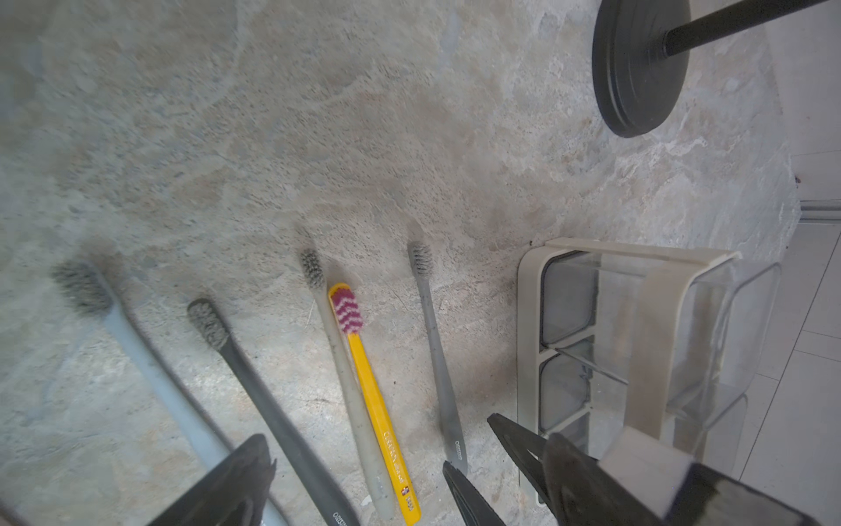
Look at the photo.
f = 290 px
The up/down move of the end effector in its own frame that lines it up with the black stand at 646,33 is 0.14 metres up.
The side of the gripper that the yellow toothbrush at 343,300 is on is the left.
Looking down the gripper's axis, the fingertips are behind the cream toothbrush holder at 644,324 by 0.06 metres.
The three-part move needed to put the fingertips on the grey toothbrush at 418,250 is 0.01 metres to the right, 0.02 metres up and 0.10 metres forward.
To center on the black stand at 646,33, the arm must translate right.
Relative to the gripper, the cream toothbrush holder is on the right.
